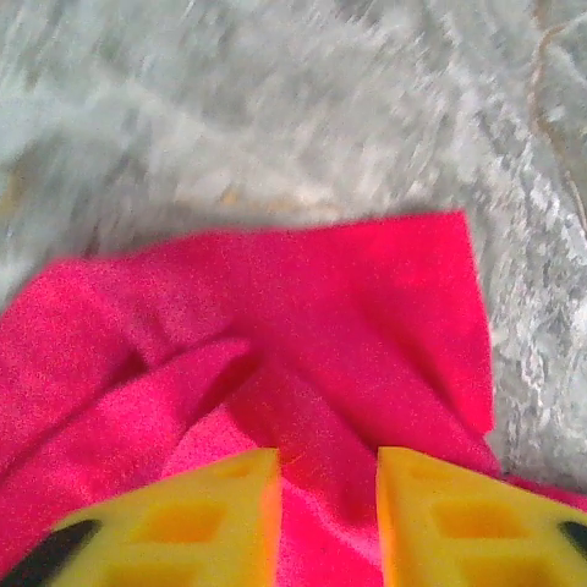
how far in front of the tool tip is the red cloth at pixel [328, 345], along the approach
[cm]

4.1cm

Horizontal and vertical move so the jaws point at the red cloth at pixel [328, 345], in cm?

0.0cm to the right, 0.4cm up

